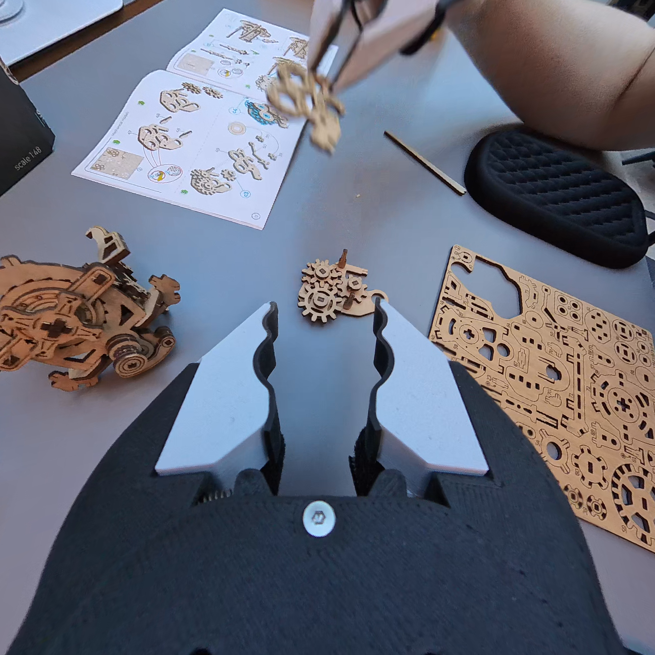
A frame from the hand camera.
| the spot at pixel column 104, row 286 observed depth | 5 in |
| additional distance the spot at pixel column 199, row 184 beyond the spot at pixel column 14, row 293 | 4 in |
| the spot at pixel column 634, row 320 z-depth | 9 in |
| the spot at pixel column 624, row 406 distance to camera | 8 in |
| the spot at pixel column 230, row 164 depth (from camera) | 9 in |
| the spot at pixel column 595, row 303 range from camera | 9 in |
